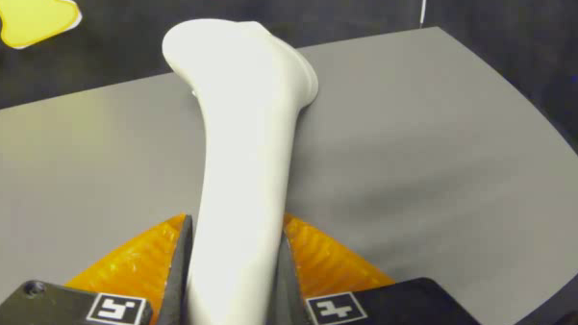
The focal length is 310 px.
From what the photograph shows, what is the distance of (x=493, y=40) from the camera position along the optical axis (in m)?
0.401

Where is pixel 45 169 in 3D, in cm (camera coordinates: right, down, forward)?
(-18.6, 1.9, 18.9)

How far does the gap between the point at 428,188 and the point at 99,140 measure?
0.768 ft

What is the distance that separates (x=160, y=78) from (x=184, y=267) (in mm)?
220

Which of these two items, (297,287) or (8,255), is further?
(8,255)

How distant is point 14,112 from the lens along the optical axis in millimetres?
243

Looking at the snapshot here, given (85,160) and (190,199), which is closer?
(190,199)

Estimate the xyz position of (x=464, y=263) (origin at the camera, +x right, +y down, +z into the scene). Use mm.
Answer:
(94, 67, 134)

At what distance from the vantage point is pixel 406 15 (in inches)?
20.52

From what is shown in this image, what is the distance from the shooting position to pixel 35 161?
19.4 centimetres

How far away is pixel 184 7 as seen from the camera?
1.420 feet

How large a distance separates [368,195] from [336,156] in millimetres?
38

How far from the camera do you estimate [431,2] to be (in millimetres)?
472

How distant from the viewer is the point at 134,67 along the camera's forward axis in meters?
0.482

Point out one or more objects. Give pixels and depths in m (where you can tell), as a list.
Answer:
- white garment steamer (240, 168)
- grey table (428, 149): 0.189 m

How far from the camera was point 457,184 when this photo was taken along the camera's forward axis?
169 mm

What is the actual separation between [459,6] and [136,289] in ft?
1.973

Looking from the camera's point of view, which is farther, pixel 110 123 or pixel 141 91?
pixel 141 91
